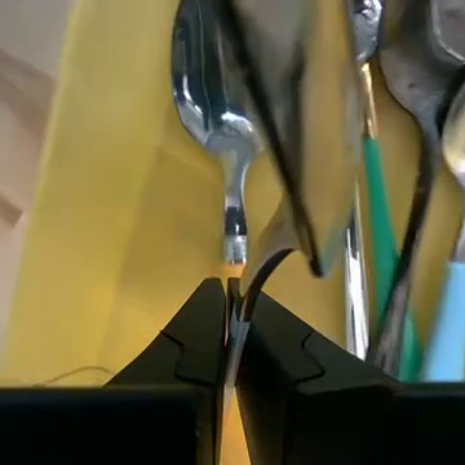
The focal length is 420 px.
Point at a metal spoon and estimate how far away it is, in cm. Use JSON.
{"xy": [208, 91], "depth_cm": 14.4}
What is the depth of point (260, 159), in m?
0.157
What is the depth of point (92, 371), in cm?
19.0
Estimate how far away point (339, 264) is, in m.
0.155
